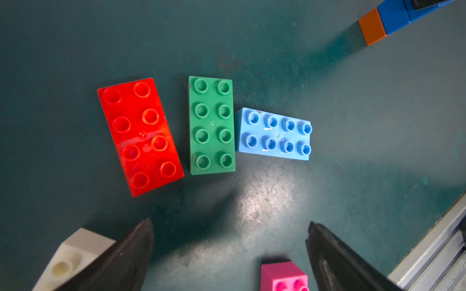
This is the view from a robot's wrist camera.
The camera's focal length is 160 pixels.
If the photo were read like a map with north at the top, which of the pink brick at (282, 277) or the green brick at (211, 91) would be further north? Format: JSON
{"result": "the green brick"}
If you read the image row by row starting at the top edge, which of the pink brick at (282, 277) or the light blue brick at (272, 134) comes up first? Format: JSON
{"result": "the light blue brick"}
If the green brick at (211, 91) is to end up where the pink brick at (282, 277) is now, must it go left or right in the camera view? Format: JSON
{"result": "right"}
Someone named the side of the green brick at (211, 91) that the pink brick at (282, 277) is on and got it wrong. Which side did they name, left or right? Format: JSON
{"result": "left"}
